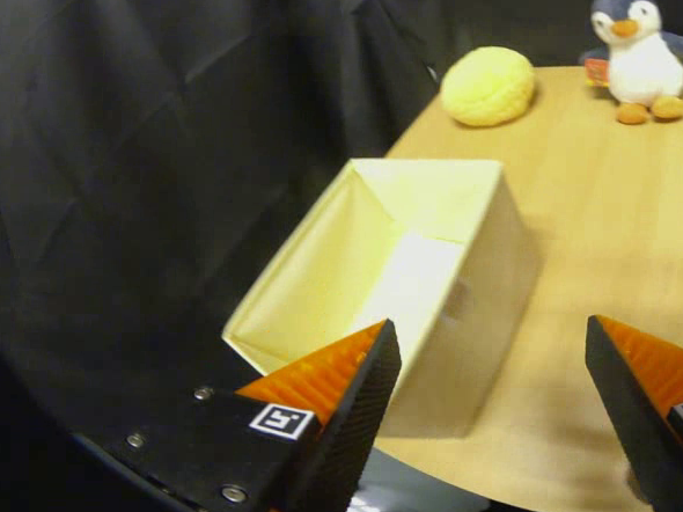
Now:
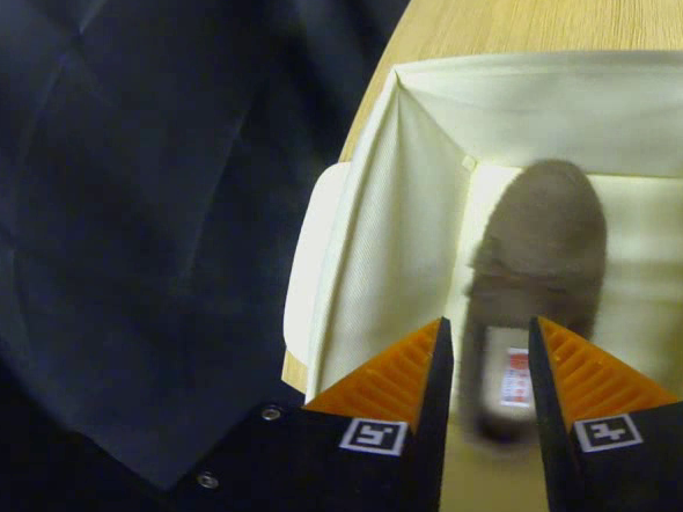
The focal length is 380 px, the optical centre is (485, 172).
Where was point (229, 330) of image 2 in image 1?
[213, 336]
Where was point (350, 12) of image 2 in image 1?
[382, 125]
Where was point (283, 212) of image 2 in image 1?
hidden
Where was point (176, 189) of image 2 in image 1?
[214, 218]
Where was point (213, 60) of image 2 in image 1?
[269, 136]
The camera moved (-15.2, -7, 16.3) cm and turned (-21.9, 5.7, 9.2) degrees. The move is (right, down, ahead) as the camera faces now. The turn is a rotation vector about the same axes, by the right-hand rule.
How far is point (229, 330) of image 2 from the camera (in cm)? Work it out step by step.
Same point in image 1: (213, 336)
Lens distortion: too large to triangulate
Estimated depth ≈ 55.4 cm
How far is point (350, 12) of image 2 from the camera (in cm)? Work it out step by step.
Same point in image 1: (382, 125)
Lens distortion: too large to triangulate
Estimated depth ≈ 76.1 cm
